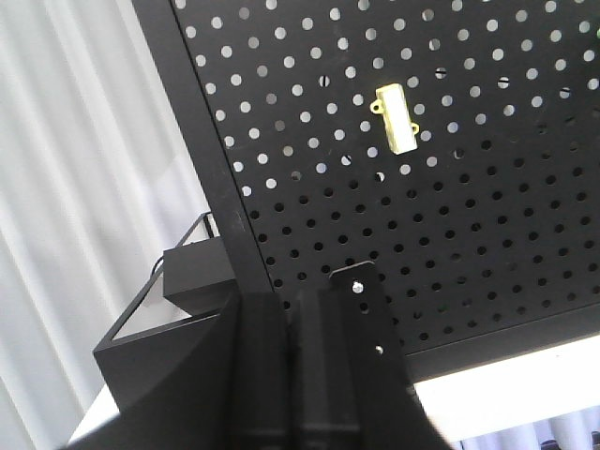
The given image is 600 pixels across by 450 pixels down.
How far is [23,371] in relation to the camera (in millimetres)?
1106

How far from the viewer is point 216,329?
0.092 m

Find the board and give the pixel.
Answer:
[487, 233]

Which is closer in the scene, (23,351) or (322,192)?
(322,192)

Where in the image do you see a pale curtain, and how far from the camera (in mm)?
(74, 187), 1002 mm

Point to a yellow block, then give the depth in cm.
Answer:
(396, 119), 25.2 cm

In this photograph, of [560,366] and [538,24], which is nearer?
[538,24]

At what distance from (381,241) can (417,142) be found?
0.210ft

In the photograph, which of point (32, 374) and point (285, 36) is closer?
point (285, 36)

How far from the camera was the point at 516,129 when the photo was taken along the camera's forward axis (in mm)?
268

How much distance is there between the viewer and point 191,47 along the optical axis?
261 mm

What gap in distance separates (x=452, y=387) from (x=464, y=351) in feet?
0.080

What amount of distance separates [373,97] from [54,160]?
897 mm

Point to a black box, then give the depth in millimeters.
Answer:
(195, 272), 350 millimeters

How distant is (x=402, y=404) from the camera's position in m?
0.071

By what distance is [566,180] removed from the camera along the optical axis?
0.275 metres

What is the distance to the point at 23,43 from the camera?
0.956 m

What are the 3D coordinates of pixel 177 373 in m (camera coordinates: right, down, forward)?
(-0.018, 0.028, 0.076)

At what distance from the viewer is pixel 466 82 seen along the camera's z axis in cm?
26.2

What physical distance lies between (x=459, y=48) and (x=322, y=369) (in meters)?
0.229

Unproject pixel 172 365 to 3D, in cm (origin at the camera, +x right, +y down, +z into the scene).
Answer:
(-8.9, 12.1, 35.2)

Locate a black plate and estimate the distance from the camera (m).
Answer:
(363, 310), 0.297 m
